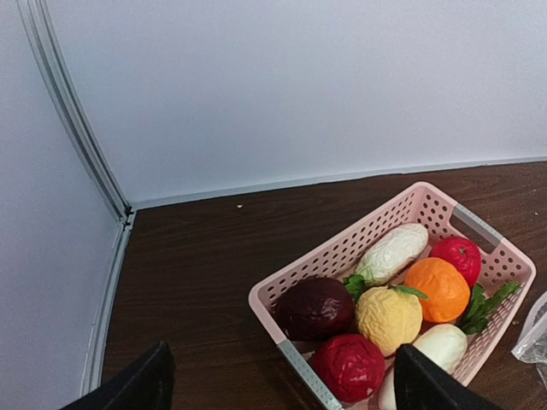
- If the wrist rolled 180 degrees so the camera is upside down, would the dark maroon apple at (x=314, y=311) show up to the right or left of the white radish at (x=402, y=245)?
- Right
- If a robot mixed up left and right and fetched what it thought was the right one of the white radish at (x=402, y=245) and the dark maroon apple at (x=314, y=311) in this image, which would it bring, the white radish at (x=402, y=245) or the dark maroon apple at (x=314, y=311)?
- The dark maroon apple
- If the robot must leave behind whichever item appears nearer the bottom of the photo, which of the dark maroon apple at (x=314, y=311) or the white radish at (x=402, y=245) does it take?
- The white radish
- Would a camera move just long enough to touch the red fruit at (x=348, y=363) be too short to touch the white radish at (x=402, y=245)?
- Yes
